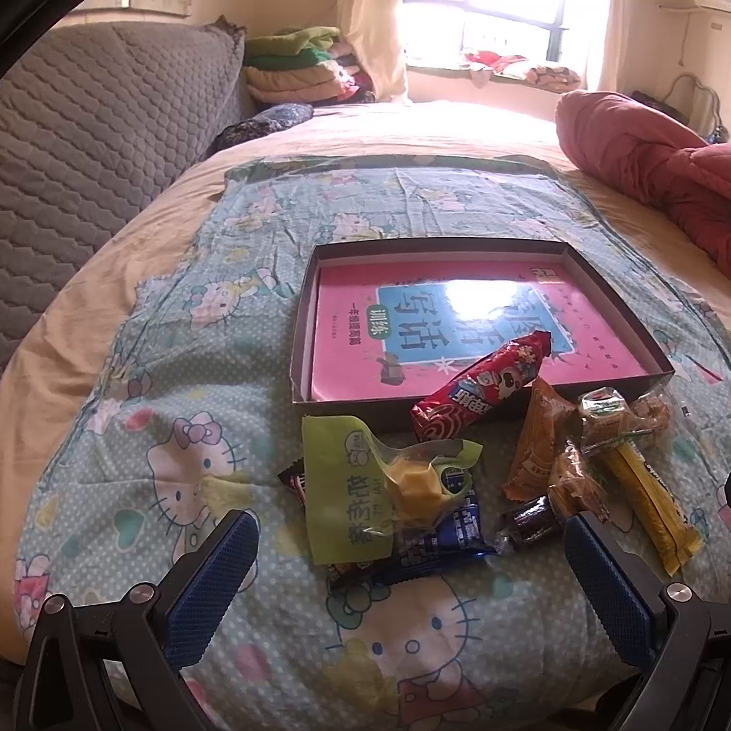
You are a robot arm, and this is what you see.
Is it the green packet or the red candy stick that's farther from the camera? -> red candy stick
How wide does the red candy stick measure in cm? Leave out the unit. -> 2.7
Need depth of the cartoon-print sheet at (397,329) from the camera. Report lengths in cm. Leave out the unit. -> 31.1
